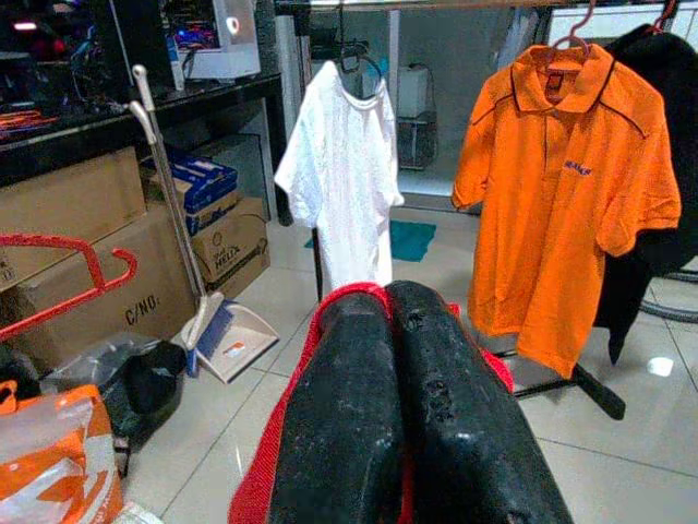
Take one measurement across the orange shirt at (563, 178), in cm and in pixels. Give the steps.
Actual size ≈ 59.5 cm
Endpoints: (469, 312), (636, 76)
Size in the image = √((636 − 469)² + (312 − 76)²) = 289 px
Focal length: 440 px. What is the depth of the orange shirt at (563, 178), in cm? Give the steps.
Distance = focal length × actual size / size in the image = 440 × 59.5 / 289 = 90.6 cm
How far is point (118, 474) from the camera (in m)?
0.874
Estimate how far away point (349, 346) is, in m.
0.067
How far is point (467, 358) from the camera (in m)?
0.068
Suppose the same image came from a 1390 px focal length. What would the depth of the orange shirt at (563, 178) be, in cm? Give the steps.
Distance = focal length × actual size / size in the image = 1390 × 59.5 / 289 = 286.2 cm
